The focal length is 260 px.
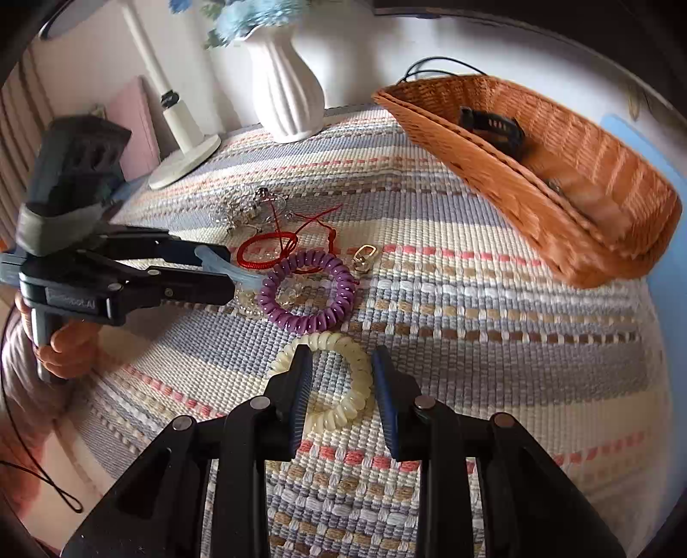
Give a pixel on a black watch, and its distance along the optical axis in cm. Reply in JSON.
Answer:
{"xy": [491, 124], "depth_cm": 18.5}

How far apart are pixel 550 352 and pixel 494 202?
11.7 centimetres

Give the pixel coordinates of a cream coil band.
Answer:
[339, 382]

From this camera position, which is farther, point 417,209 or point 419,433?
point 417,209

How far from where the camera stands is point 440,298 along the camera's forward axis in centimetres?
14.5

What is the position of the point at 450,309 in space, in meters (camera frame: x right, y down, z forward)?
(0.060, 0.013, 0.139)

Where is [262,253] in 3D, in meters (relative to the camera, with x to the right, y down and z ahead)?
(-0.062, -0.025, 0.197)

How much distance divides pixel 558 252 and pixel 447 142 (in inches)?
4.38

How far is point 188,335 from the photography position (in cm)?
16.6

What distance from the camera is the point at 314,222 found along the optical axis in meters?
0.21

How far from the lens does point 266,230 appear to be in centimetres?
21.2

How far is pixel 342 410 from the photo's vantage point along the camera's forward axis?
0.379 feet

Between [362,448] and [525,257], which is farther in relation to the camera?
[525,257]

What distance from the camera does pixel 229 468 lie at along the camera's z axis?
50 mm

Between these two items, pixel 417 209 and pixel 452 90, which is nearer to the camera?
pixel 417 209

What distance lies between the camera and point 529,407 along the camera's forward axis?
0.10 m

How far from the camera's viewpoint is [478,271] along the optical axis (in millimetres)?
149

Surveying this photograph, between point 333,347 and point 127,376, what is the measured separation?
0.18 meters

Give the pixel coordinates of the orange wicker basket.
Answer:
[571, 214]

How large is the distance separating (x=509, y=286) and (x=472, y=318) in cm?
3.5
